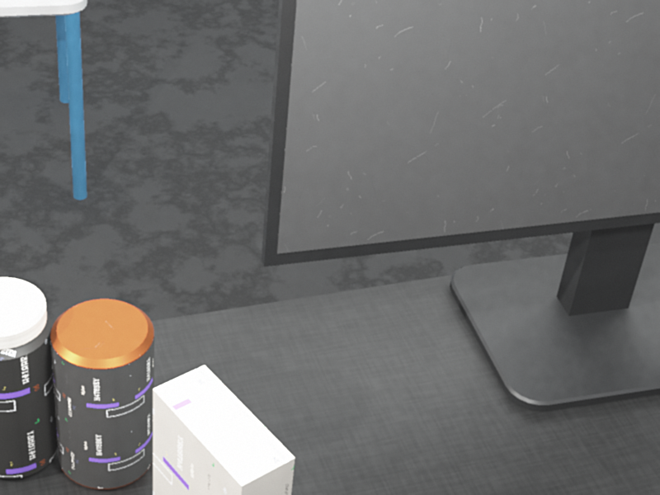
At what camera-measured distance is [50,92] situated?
293.5 centimetres

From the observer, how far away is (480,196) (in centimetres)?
91.3

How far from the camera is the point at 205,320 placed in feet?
3.307

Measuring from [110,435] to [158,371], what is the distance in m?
0.135

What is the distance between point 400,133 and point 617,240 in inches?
9.39

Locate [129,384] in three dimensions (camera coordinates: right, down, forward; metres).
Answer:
(-0.129, 0.087, 0.806)

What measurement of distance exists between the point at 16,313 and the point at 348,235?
242 mm

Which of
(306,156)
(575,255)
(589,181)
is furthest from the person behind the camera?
(575,255)

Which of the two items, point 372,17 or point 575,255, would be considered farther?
point 575,255

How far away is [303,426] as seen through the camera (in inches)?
36.44

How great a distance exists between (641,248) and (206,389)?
0.444 meters

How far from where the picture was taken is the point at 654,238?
8.821 ft

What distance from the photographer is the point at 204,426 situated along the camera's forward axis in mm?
689

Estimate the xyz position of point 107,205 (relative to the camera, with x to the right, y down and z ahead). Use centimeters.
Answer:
(-46.2, -8.7, 261.3)

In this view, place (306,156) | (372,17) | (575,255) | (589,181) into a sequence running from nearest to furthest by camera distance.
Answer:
(372,17)
(306,156)
(589,181)
(575,255)

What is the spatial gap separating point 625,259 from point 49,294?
1.571 m

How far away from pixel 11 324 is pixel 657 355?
1.682 feet

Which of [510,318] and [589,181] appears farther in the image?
[510,318]

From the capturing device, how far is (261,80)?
120.52 inches

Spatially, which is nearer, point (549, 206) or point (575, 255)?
point (549, 206)

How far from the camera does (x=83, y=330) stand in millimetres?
808

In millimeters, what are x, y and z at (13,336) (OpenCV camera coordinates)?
(-197, 55, 783)

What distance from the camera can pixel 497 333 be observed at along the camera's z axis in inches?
39.80
